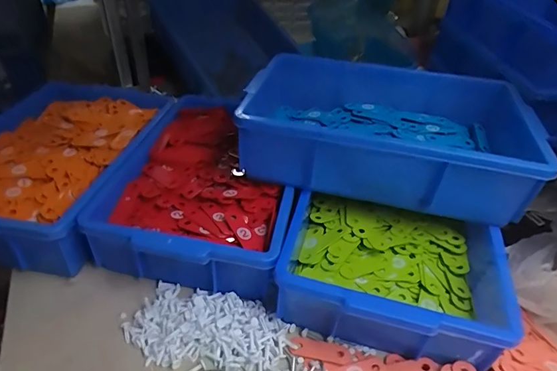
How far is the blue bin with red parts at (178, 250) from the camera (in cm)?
58.2
